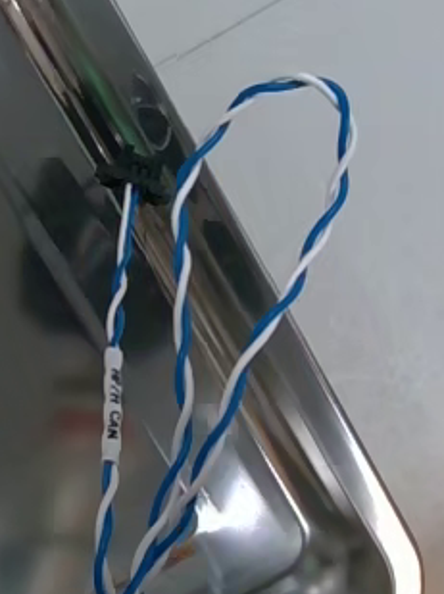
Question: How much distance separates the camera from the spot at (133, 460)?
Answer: ~25.5 centimeters

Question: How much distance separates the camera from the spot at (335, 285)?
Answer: ~25.4 centimeters

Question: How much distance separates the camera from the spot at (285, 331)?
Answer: ~22.2 centimeters

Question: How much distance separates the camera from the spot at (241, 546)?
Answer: ~26.6 centimeters

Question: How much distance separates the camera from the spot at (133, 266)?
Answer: ~24.2 centimeters

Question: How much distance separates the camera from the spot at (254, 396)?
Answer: ~25.1 centimeters

